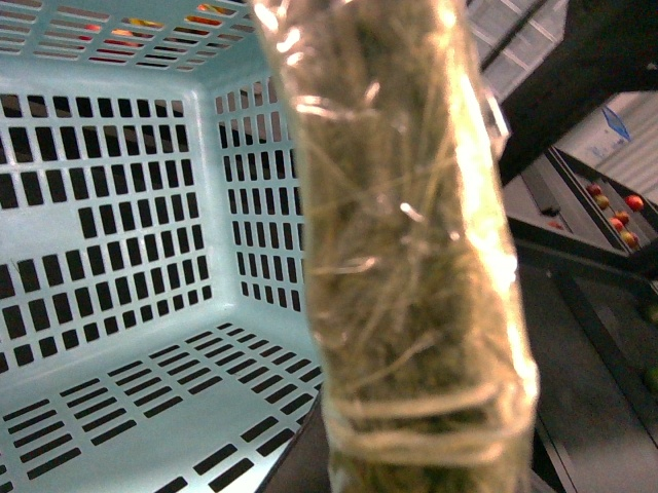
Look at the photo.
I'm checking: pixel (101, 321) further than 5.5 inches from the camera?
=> Yes
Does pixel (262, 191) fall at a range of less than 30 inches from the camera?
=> Yes
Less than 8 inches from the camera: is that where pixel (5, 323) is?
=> No
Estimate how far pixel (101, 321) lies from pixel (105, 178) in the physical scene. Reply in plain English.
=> A string stretched from pixel (105, 178) to pixel (101, 321) would measure 4.0 inches.
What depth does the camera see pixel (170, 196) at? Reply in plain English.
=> In this image, the depth of pixel (170, 196) is roughly 12.5 inches.
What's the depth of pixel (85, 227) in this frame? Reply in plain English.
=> The distance between the camera and pixel (85, 227) comes out to 11.1 inches.
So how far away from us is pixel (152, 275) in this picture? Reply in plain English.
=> The estimated depth of pixel (152, 275) from the camera is 12.4 inches.
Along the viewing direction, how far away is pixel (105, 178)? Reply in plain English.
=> The distance from the camera to pixel (105, 178) is 11.7 inches.
